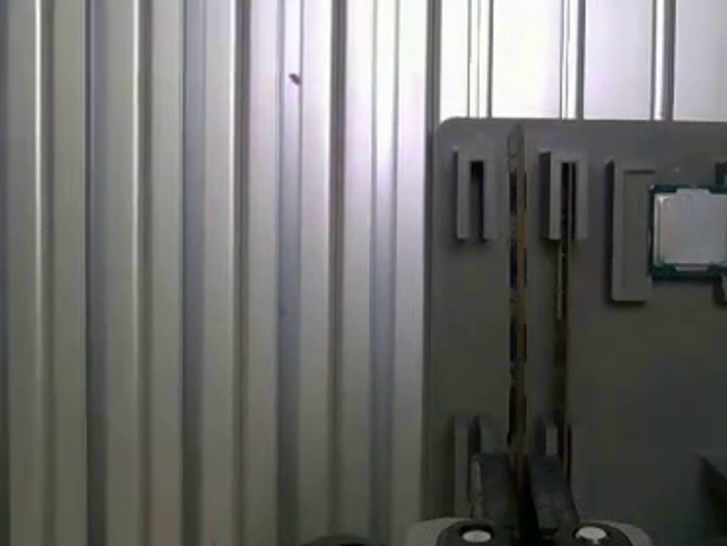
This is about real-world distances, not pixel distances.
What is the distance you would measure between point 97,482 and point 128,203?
11.8cm

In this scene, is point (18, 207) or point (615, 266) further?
point (18, 207)

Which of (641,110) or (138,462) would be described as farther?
(138,462)

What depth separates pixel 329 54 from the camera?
0.322m

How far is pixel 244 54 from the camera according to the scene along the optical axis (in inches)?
12.78

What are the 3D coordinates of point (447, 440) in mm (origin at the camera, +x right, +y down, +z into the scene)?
(36, 70, 328)

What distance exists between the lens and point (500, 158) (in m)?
0.312

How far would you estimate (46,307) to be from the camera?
340 mm

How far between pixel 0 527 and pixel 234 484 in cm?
10.0

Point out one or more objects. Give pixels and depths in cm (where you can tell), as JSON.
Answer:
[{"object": "grey parts holder", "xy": [615, 427], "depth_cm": 32.1}, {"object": "ram", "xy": [515, 330]}, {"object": "square processor chip", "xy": [692, 234], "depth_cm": 30.0}]

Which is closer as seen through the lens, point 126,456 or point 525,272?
point 525,272

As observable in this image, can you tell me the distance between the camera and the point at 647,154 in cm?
30.9

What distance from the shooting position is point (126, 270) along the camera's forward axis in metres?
0.335

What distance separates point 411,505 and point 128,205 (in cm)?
17.2

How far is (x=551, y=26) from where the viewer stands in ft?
1.032

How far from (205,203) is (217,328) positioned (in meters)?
0.052

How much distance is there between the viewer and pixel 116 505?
344mm

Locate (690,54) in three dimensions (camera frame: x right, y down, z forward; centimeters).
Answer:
(13.8, -9.3, 31.1)
